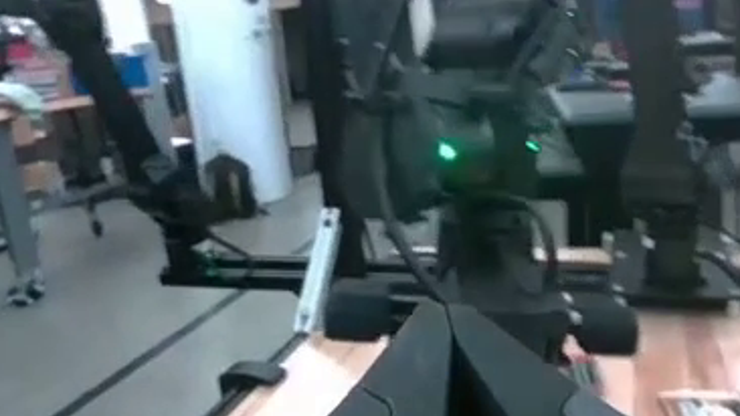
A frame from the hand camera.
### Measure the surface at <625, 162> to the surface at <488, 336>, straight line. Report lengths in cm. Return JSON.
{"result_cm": 60.1}

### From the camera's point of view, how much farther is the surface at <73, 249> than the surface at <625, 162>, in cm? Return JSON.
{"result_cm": 366.3}

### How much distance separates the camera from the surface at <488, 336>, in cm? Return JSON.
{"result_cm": 9.2}

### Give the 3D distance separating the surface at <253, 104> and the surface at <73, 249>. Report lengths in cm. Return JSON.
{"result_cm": 150.9}

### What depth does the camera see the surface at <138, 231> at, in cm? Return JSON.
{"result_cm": 461.4}

